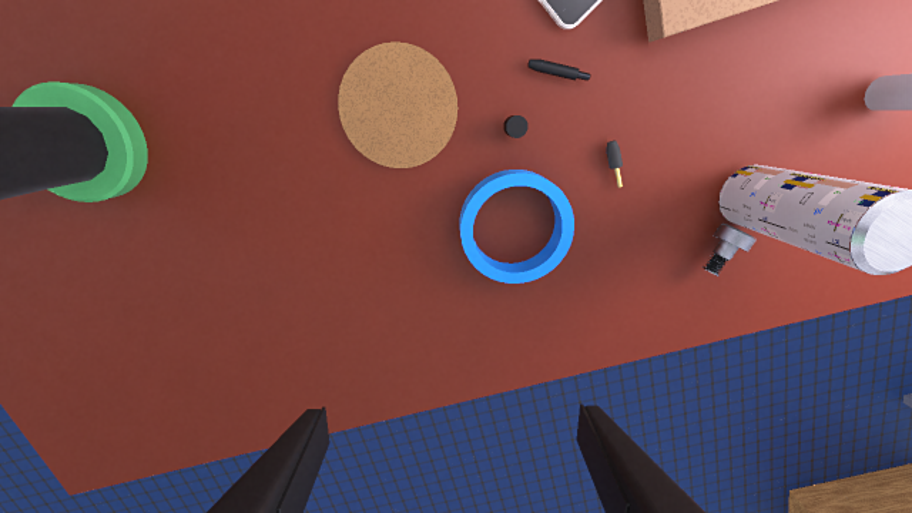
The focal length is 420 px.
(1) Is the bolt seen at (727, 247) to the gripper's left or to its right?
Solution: Right
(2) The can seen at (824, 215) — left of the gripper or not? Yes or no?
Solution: No
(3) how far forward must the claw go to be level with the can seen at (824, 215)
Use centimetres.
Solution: 16.8 centimetres
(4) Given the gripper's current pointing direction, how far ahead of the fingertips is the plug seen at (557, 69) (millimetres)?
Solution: 260 millimetres
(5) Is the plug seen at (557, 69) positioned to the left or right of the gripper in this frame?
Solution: Right
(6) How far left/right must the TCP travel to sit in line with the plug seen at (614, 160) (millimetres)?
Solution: Right by 137 millimetres
